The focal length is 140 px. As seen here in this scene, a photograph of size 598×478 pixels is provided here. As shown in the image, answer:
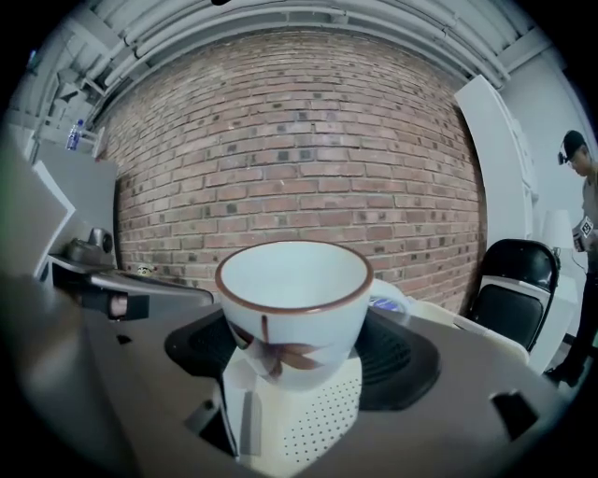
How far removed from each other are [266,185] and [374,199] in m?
0.390

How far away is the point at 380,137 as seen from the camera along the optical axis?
0.454m

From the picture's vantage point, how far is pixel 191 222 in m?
0.478

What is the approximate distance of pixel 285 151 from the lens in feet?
1.514

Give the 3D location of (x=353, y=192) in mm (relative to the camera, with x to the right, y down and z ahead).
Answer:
(195, -159, 474)

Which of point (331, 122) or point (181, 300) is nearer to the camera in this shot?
point (181, 300)

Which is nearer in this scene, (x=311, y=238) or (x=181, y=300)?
(x=181, y=300)

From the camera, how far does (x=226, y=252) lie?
1.593ft

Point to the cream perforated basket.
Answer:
(312, 425)

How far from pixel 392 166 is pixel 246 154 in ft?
1.858

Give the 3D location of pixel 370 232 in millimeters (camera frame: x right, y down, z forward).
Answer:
(260, -15, 482)

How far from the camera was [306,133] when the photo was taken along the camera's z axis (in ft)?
1.496

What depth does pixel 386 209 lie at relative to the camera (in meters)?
0.476

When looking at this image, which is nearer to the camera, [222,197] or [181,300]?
[181,300]

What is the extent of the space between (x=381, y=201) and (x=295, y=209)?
32.1 cm

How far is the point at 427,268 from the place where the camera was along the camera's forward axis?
1.614 ft

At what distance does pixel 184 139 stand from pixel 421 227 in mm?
1100

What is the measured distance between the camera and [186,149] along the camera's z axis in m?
0.456
